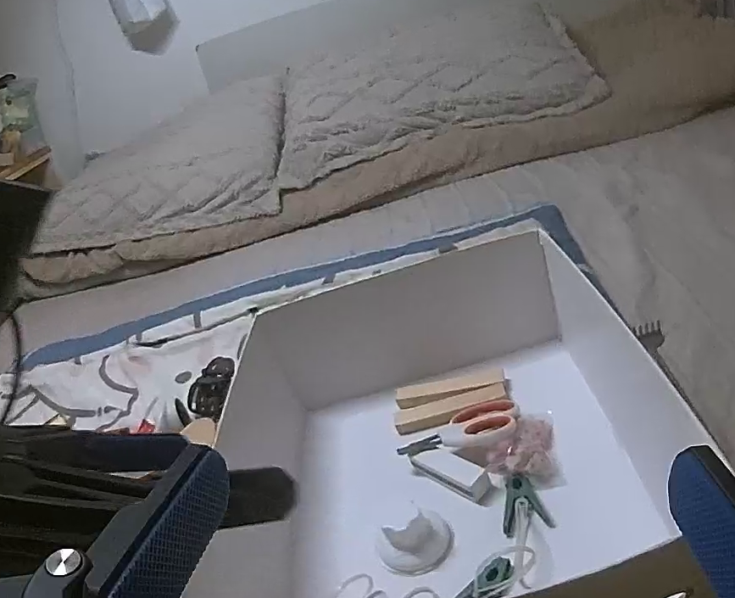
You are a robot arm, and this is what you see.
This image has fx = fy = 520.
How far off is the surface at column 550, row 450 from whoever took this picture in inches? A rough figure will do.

Roughly 13 inches.

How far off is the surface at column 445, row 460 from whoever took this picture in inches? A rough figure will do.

Roughly 13 inches.

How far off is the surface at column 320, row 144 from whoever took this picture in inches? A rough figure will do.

Roughly 34 inches.

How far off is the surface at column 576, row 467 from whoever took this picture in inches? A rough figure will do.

Roughly 12 inches.

